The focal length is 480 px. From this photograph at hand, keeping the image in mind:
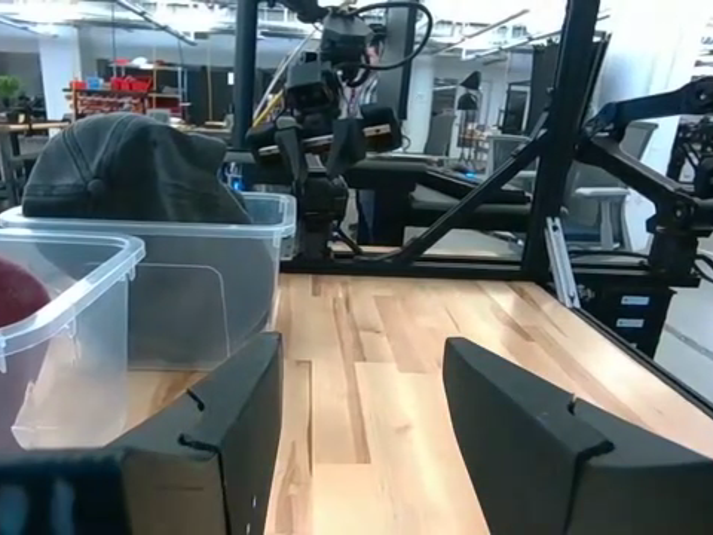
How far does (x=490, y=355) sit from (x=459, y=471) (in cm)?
40.6

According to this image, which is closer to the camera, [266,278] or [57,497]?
[57,497]

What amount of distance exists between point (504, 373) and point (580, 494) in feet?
0.085

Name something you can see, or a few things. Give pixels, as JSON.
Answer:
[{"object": "grey hat", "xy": [129, 164]}]

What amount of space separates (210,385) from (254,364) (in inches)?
0.41

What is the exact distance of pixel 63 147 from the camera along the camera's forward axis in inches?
19.54

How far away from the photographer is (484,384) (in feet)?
0.282

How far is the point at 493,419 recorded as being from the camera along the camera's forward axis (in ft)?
0.275

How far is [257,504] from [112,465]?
55mm

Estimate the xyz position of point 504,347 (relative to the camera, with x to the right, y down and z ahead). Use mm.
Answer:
(217, 118, 724)

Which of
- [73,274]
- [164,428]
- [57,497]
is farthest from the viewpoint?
[73,274]

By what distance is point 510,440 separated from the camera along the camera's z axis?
7.9 centimetres

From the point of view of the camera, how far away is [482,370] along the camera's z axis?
0.088 meters

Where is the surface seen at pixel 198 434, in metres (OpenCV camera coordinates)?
(-0.020, 0.021, 0.060)

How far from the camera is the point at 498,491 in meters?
0.083

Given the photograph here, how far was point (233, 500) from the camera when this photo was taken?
6.4 cm

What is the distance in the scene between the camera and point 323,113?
68.0cm

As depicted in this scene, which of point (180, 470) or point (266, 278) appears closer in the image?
point (180, 470)
